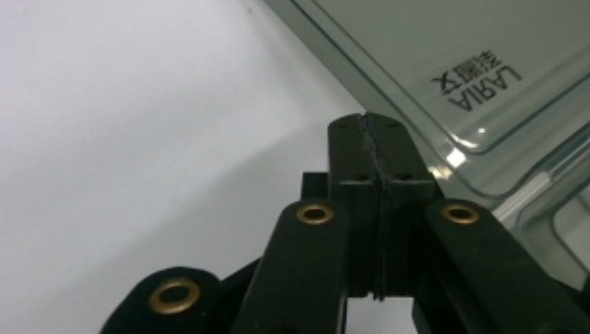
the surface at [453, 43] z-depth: 6 inches
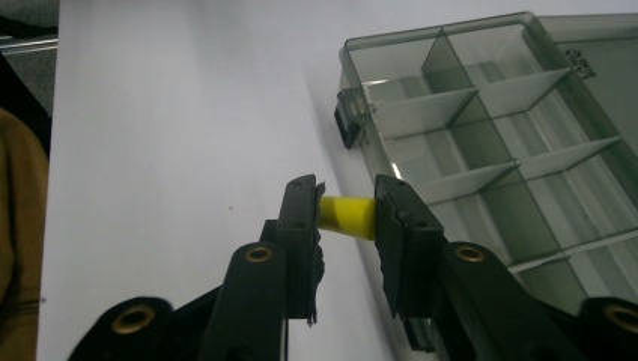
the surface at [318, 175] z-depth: 8 inches
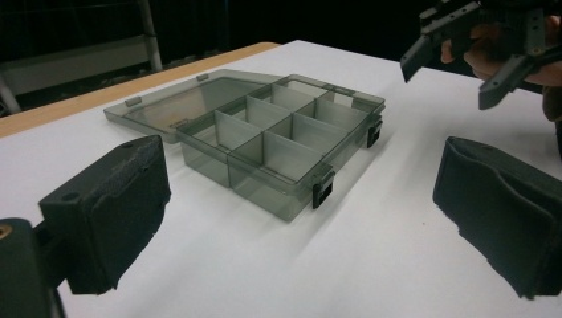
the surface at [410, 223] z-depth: 9 inches
